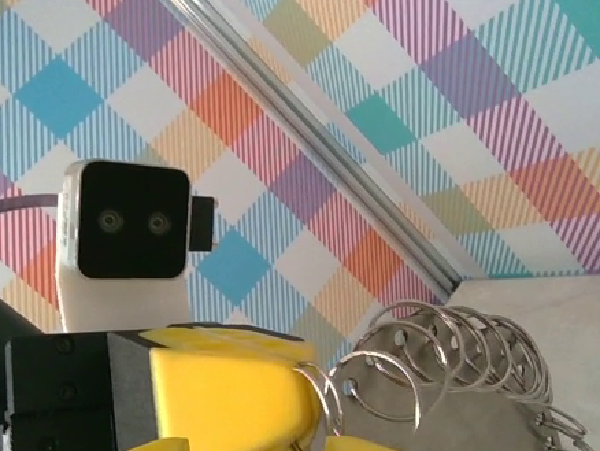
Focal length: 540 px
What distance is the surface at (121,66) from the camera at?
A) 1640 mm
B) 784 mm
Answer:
B
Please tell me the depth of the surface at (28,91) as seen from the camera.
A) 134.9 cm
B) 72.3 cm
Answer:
B
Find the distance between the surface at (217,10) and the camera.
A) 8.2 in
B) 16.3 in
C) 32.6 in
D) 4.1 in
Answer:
C
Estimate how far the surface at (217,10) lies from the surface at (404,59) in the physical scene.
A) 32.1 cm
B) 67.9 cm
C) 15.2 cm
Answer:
A
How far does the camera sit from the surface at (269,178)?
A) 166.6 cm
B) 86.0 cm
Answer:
B
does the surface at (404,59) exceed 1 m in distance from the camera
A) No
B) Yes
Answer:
A
